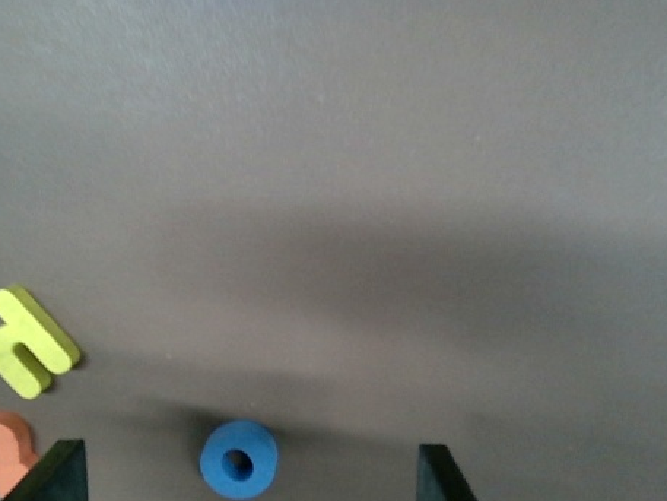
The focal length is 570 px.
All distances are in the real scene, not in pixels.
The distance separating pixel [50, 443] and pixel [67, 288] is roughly 58 mm.
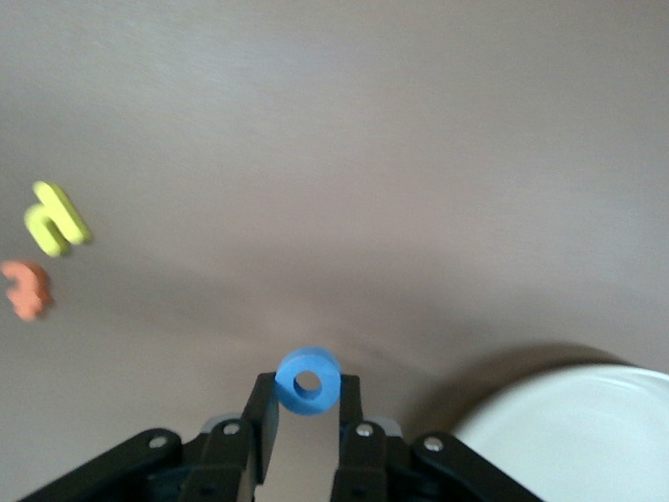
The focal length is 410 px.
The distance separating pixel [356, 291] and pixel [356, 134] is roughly 86 mm.
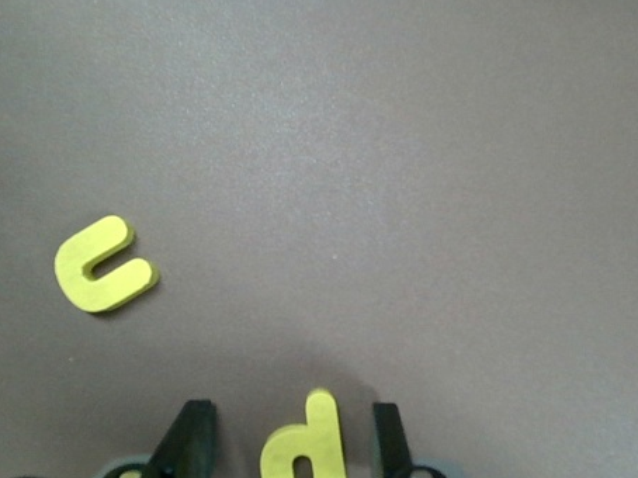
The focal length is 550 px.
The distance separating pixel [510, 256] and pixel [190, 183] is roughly 101 mm.
